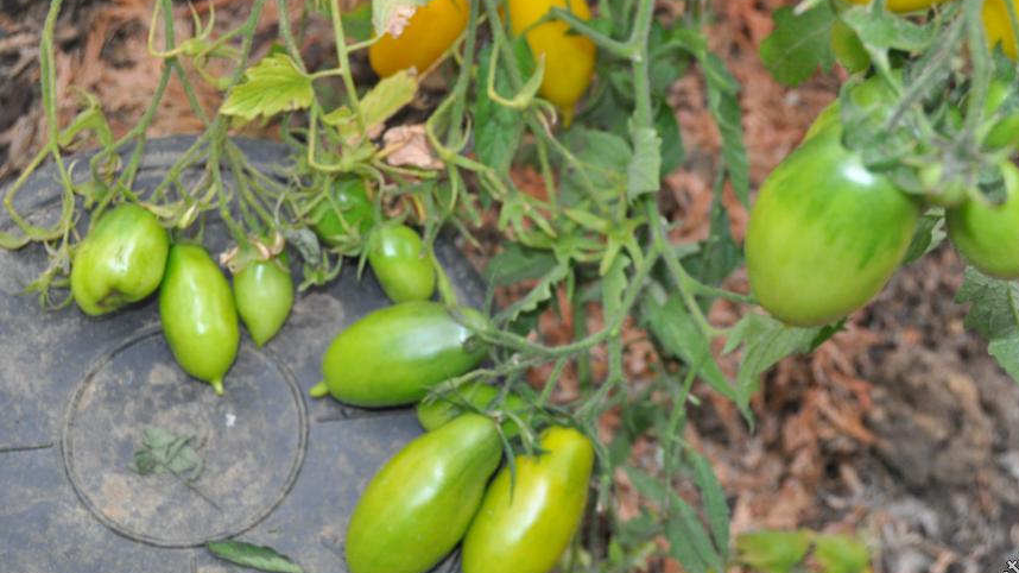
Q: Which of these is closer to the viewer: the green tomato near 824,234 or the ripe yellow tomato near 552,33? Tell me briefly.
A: The green tomato, it seems.
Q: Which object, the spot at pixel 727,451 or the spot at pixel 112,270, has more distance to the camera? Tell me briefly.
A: I think the spot at pixel 727,451.
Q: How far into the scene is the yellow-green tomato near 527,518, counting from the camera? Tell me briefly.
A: Roughly 76.2 cm.
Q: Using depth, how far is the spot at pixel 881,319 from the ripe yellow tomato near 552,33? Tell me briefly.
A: Around 30.4 cm.
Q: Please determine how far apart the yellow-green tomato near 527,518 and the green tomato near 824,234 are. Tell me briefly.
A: The distance is about 22.6 cm.
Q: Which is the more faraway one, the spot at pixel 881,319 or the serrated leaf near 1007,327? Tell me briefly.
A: Looks like the spot at pixel 881,319.
